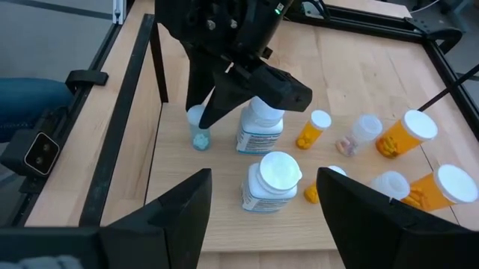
### If you ran np.flipud on the photo, which side would the white-capped white plastic bottle near (367, 129) appear on, right or left?
[A] left
[B] right
B

### Where would the white cap near (420, 125) land, bottom or top, once the image is given a quarter-turn counterclockwise?
[A] top
[B] bottom
A

### Suppose the small pale blue bottle near (200, 135) gets packed so it sits right over the white cap near (420, 125). In the photo, does the small pale blue bottle near (200, 135) move left or right?
[A] left
[B] right
B

### If the small pale blue bottle near (200, 135) and the white-capped white plastic bottle near (367, 129) were swept leftward together in the camera's view, which of the small pale blue bottle near (200, 135) or the white-capped white plastic bottle near (367, 129) would be at the back, liable to be bumped from behind?
[A] the small pale blue bottle
[B] the white-capped white plastic bottle
B

